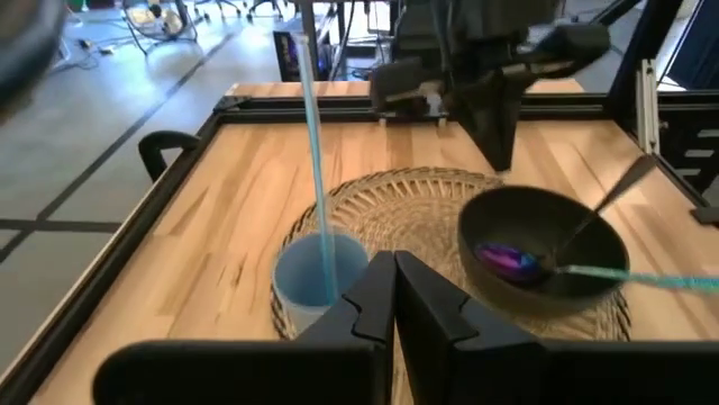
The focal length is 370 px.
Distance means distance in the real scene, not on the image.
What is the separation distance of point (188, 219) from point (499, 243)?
0.405 meters

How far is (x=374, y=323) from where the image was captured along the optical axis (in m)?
0.064

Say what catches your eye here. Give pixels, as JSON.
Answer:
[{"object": "straw", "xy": [312, 134]}]

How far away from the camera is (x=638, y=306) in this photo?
0.367m

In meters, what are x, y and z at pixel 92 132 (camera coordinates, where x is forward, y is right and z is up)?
(2.519, -1.887, 0.518)

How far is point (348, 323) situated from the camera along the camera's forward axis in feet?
0.209

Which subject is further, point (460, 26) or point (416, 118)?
point (416, 118)

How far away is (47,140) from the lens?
2454 millimetres

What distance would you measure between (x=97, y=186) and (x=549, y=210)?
93.28 inches

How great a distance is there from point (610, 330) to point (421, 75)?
29.8cm

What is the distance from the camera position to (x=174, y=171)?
567mm

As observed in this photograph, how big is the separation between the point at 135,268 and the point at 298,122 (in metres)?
0.378

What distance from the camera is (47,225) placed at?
178.8cm

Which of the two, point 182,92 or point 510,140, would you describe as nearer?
point 510,140

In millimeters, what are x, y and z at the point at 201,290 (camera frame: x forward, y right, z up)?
(410, -181, -96)

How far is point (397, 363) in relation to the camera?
1.091ft

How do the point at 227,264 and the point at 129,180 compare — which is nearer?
the point at 227,264

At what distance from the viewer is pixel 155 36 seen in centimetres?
374.2
